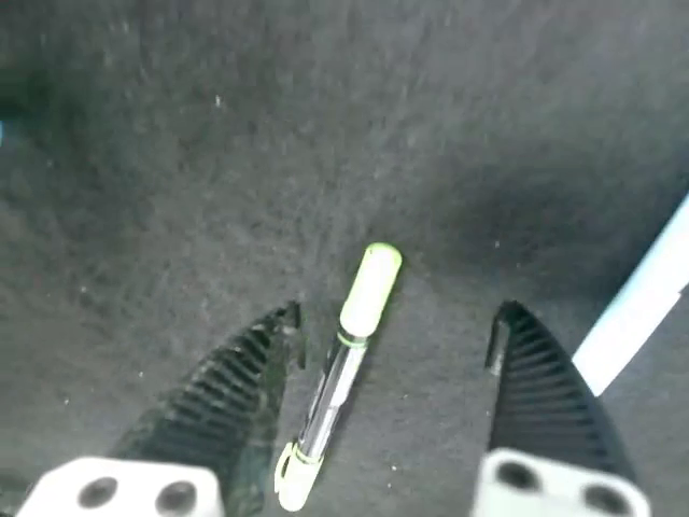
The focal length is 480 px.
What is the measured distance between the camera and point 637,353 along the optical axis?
0.133 metres

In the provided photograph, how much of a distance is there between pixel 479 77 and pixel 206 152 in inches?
2.53

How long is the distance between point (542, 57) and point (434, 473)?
0.481 feet

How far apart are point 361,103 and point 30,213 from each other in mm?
97

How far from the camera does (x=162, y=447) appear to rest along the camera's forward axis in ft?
0.280

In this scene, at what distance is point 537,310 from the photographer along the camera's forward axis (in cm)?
13.0

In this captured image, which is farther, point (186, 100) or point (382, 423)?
point (382, 423)

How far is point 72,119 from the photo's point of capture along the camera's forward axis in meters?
0.115

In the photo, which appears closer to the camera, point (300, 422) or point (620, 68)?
point (620, 68)

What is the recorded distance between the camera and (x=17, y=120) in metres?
0.117

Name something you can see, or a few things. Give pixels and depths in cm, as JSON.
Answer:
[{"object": "green pen", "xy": [345, 371], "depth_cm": 14.7}, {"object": "light blue pen", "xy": [641, 306], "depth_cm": 12.1}]

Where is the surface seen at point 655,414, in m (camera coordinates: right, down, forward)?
(0.091, 0.047, 0.146)

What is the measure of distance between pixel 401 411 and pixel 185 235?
0.294ft

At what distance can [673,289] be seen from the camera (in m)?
0.118

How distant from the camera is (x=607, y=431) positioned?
0.086 meters

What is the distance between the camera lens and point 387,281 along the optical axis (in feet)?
0.417

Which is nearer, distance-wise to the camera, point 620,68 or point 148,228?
point 620,68

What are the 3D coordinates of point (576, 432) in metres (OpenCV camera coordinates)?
(0.039, 0.031, 0.086)
